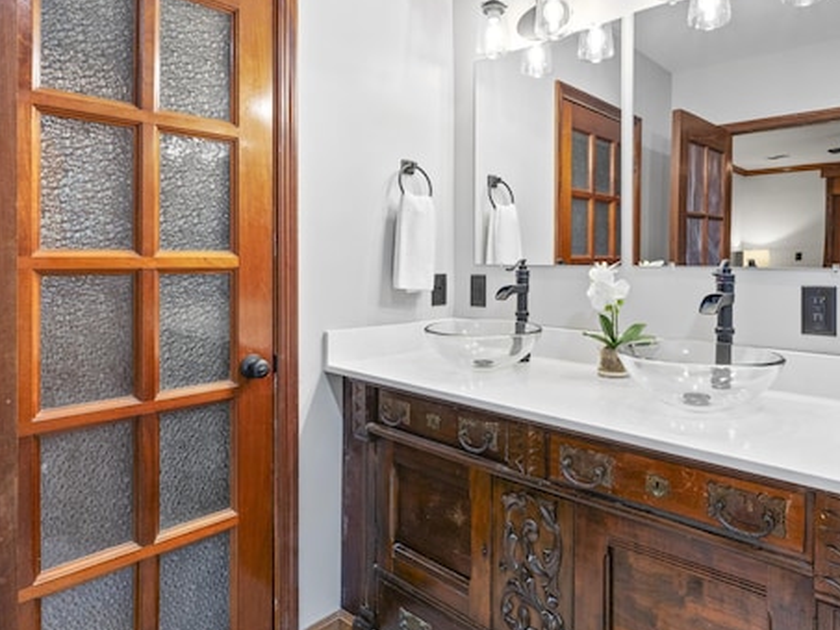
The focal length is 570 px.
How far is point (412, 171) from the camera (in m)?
1.962
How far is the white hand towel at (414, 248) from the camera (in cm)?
188.1
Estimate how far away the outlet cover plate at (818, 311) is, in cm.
140.4
